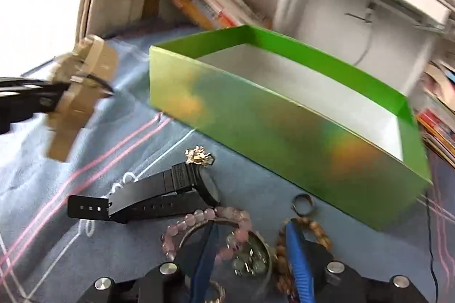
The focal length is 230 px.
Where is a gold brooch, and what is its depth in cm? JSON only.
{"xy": [199, 154], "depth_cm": 18.4}
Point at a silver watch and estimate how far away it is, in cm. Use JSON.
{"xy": [252, 260], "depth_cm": 13.5}
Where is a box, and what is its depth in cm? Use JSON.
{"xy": [292, 129], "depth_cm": 16.4}
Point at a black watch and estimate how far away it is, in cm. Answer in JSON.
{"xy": [168, 191], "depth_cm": 13.3}
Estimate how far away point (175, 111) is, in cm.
21.7
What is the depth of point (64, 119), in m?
0.09
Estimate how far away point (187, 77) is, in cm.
18.1
